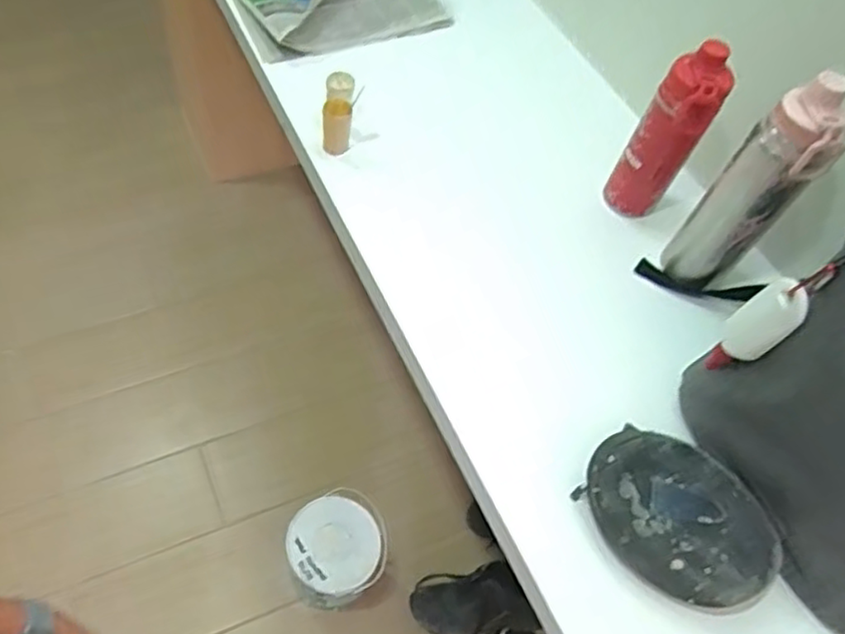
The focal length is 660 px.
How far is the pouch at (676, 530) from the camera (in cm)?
63.8
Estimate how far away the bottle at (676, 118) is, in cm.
79.5
